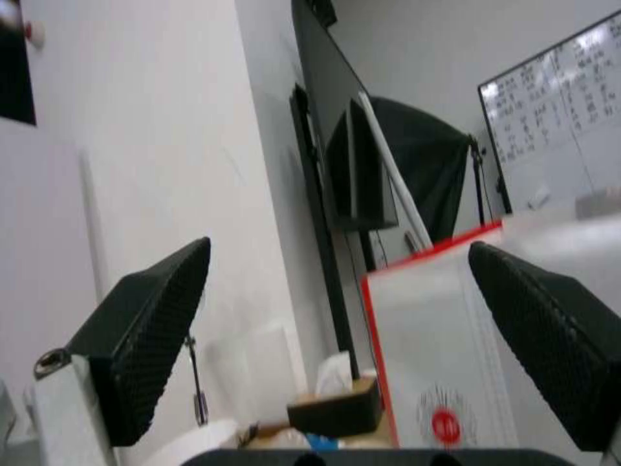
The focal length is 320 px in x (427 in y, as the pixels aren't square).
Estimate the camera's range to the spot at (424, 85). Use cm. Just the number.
266.0
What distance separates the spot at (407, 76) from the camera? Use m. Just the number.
2.718
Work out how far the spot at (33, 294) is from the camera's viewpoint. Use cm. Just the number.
112.0
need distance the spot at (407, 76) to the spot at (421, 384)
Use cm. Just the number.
281.0
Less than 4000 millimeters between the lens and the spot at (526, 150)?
Yes.
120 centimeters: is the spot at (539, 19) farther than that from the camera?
Yes.
